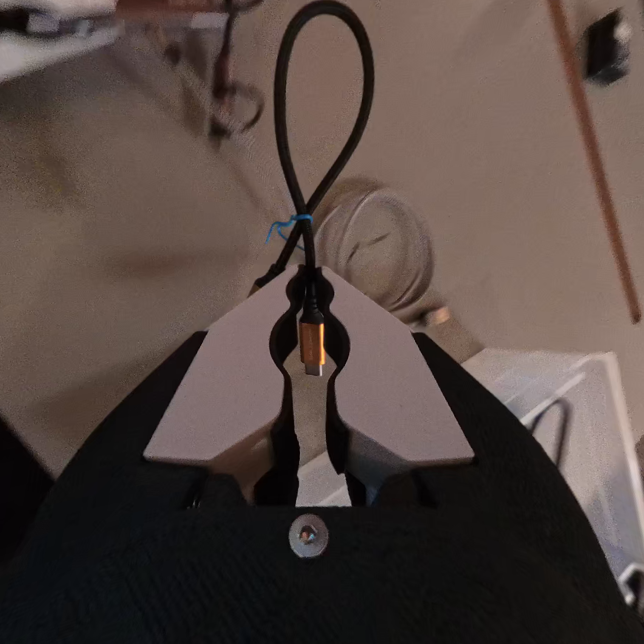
Input: What is the depth value of the orange plug seen at x=312, y=345 (centimeters)? Return JSON.
Output: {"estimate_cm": 13.7}
Input: Please report the distance between the lens and the spot at x=312, y=333. (in centimeters) Return JSON.
Output: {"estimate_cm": 13.6}
Input: The spot at x=190, y=489 is how far from the camera (centimeters)? Return JSON.
Output: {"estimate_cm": 6.2}
Input: I'm trying to tell which is farther from the camera, the spot at x=407, y=92 or the spot at x=585, y=190. Return JSON.
Output: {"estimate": "spot at x=585, y=190"}
Input: Which has the larger distance to the camera, the spot at x=0, y=562 or the spot at x=129, y=219? Return JSON.
Output: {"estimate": "spot at x=0, y=562"}
